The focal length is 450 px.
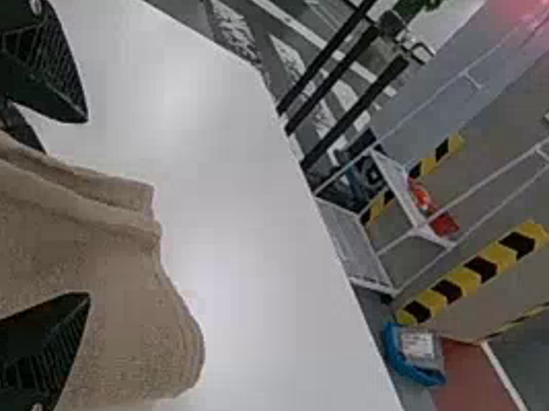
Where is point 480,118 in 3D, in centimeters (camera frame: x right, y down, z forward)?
(102.3, -43.7, 227.0)

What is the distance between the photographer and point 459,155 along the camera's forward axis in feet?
7.569

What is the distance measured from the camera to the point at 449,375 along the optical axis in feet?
7.614

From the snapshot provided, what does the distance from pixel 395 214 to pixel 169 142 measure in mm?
2115

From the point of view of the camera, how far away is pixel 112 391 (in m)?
0.277

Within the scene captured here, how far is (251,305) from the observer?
0.430 m

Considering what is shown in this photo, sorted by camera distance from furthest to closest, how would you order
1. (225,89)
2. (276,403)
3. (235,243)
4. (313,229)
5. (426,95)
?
(426,95) → (225,89) → (313,229) → (235,243) → (276,403)

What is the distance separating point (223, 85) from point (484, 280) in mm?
1767

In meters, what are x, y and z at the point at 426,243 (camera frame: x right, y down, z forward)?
(0.751, 0.189, 2.250)

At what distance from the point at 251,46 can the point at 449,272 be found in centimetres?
268.9

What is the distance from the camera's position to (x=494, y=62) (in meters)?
2.284

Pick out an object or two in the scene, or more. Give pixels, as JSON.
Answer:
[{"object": "towel", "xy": [27, 259]}]

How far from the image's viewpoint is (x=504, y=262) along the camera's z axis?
2.005 metres

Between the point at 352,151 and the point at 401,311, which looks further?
the point at 352,151

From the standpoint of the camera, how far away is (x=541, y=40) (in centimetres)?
216.0

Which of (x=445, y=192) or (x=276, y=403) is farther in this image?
(x=445, y=192)

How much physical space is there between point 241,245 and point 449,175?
81.65 inches

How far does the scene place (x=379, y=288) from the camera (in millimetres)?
2244
